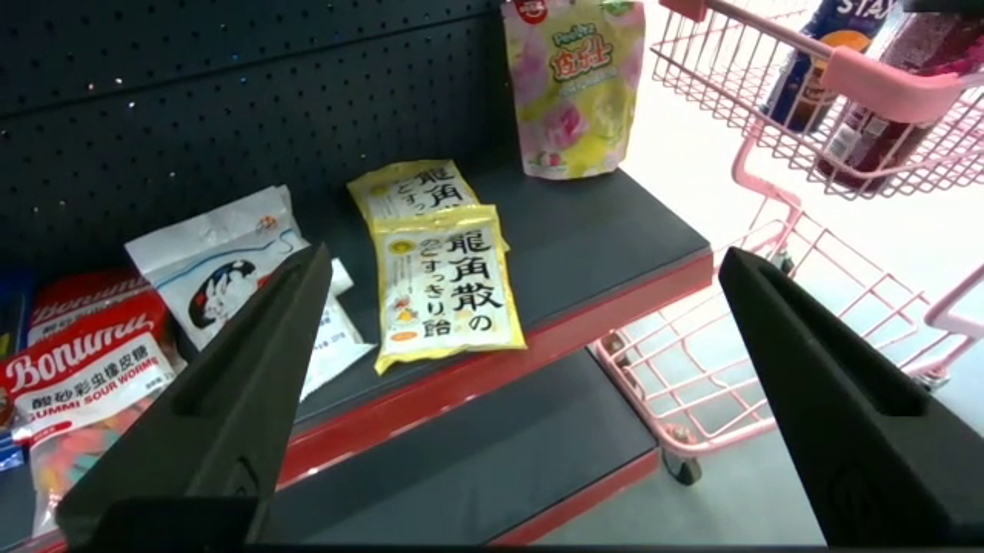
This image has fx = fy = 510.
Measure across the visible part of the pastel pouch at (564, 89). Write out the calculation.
Real size ≈ 14.5 cm
Endpoints: (514, 89), (635, 89)
Size in the image = 635 - 514 = 121 px
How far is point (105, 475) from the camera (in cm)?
6.7
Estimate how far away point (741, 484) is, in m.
0.875
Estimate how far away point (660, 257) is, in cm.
53.3
